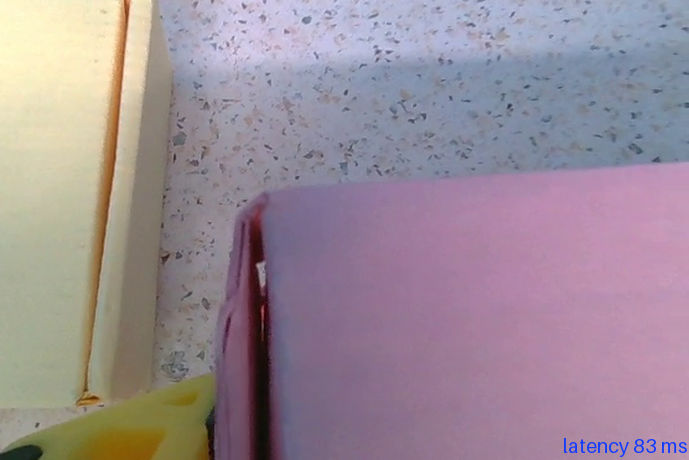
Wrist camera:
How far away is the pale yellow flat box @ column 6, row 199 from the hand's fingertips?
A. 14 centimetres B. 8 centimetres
B.
